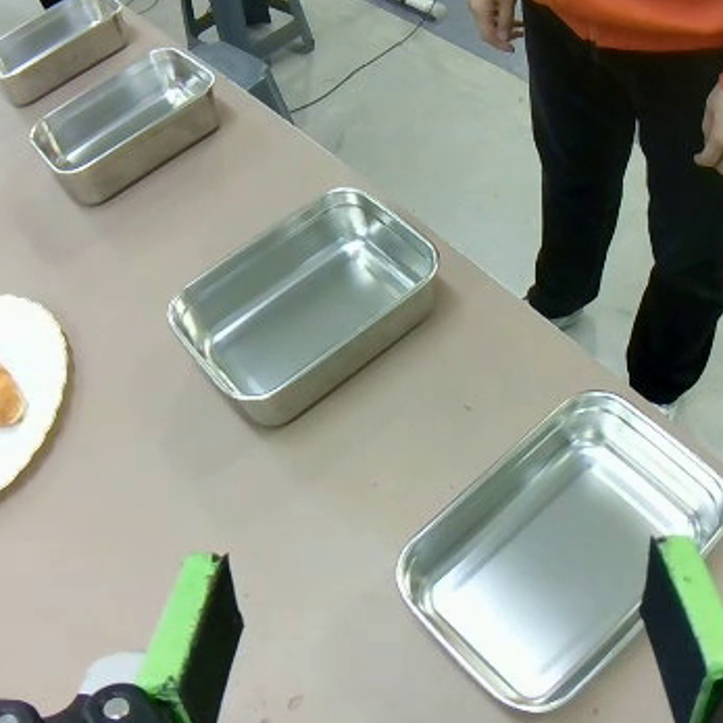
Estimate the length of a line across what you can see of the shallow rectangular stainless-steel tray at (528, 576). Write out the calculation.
Real span ≈ 18.4 cm
Edge pixels: (454, 656), (672, 438)
Span in pixels = sqrt((672 - 454)^2 + (656 - 438)^2) = 308 px
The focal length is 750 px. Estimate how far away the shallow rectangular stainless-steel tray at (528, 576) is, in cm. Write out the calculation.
Distance from the camera = focal length * real span / span in pixels = 750 * 18.4 / 308 = 44.8 cm
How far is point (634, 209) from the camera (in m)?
1.760
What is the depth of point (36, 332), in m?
0.592
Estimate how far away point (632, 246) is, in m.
1.693
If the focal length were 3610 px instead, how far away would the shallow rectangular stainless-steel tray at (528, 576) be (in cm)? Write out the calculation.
Distance from the camera = focal length * real span / span in pixels = 3610 * 18.4 / 308 = 215.7 cm
